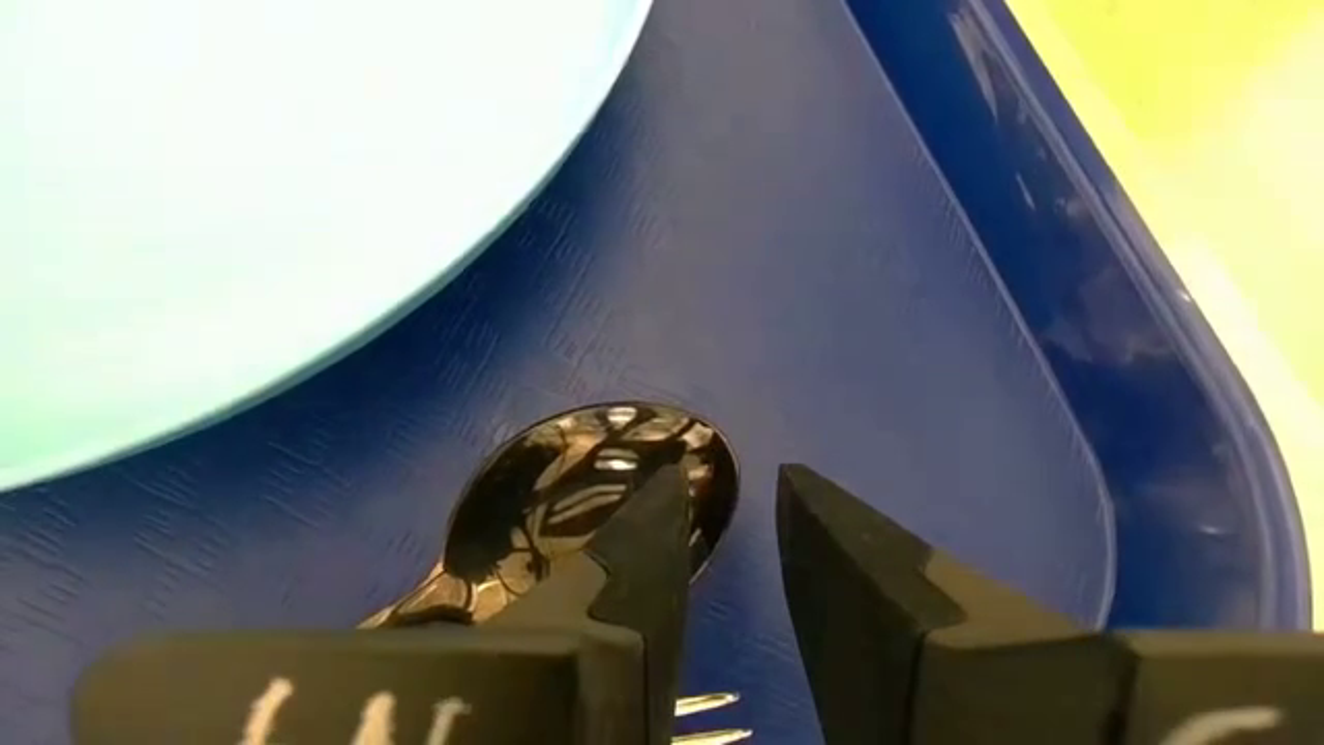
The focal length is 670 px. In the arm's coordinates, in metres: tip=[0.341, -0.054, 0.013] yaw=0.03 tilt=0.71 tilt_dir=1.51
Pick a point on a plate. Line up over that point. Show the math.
Plate: pixel (274, 156)
Where the gripper would land: (714, 505)
Offset right in the picture ≈ -0.092 m
Offset up in the picture ≈ 0.070 m
Picture right, in the arm's axes = (cos(yaw), sin(yaw)) = (cos(0.03), sin(0.03)) = (1.000, 0.030)
Picture up, in the arm's axes = (-sin(yaw), cos(yaw)) = (-0.030, 1.000)
Move = offset right × picture right + offset up × picture up = -0.092 × (1.000, 0.030) + 0.070 × (-0.030, 1.000) = (-0.094, 0.067) m
New position = tip + move = (0.341, -0.054) + (-0.094, 0.067) = (0.247, 0.013) m
Distance to move = √((-0.094)² + 0.067²) = 0.115 m
Lined up before moving (within 0.02 m)? 0.115 ≥ 0.02, so no
